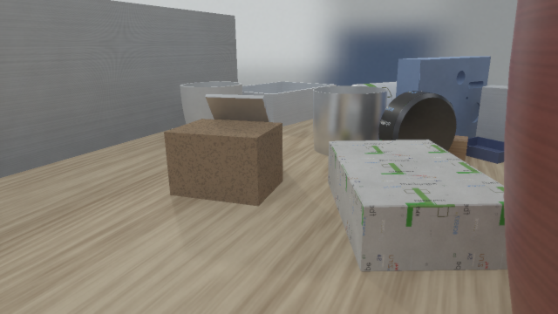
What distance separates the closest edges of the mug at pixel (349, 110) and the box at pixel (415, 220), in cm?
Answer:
9cm
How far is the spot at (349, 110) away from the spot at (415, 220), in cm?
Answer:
25cm
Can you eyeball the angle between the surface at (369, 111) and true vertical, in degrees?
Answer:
1 deg
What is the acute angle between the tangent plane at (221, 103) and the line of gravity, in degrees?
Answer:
31 deg
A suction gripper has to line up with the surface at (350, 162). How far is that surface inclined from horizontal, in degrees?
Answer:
0 deg
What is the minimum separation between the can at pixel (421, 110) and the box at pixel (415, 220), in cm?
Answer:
3cm
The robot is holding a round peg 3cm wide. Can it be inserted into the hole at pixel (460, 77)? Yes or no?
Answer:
no
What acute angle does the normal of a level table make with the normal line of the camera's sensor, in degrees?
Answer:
74 deg
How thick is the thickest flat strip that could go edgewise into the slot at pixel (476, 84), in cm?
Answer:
1cm
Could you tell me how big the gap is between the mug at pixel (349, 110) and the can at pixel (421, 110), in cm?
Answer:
3cm
